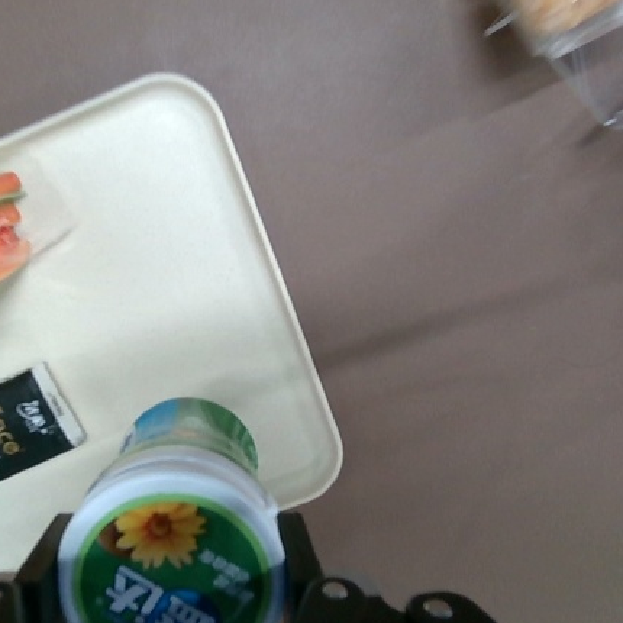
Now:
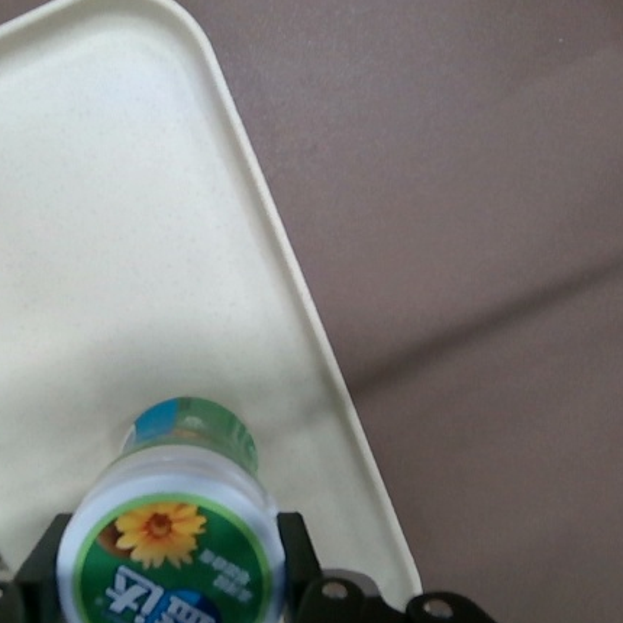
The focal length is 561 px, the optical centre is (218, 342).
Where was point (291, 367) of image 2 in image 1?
[266, 309]
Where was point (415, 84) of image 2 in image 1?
[346, 136]
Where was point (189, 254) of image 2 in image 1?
[204, 238]
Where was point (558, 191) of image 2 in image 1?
[433, 205]
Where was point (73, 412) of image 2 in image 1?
[130, 334]
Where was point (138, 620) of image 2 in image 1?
moved
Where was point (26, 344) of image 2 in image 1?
[102, 291]
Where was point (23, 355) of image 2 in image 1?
[100, 298]
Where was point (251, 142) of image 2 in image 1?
[244, 170]
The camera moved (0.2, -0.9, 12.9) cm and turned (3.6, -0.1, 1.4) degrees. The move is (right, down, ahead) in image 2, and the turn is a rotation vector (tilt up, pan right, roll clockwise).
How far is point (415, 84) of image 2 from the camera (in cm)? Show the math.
Same point in image 1: (346, 136)
Lens distortion: small
Without the rotation = (346, 136) rotated by (-3.6, 0.1, -1.4) degrees = (340, 172)
Disparity in y = 172 − 84 = 88 px
Pixels from centre = 172 − 342 = -170 px
Depth = (focal length × move down − pixels from centre × move ahead) / disparity = (561 × (-0.9) − (-170) × 12.9) / 88 = (-504.9 − (-2193)) / 88 = 1688.1 / 88 = 19.2 cm
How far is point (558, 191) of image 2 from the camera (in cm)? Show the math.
Same point in image 1: (433, 205)
Lens distortion: small
Without the rotation = (433, 205) rotated by (-3.6, 0.1, -1.4) degrees = (428, 237)
Disparity in x = 428 − 558 = -130 px
Pixels from centre = 428 − 218 = 210 px
Depth = (focal length × move right − pixels from centre × move ahead) / disparity = (561 × 0.2 − 210 × 12.9) / (-130) = (112.2 − 2709) / (-130) = -2596.8 / (-130) = 20.0 cm
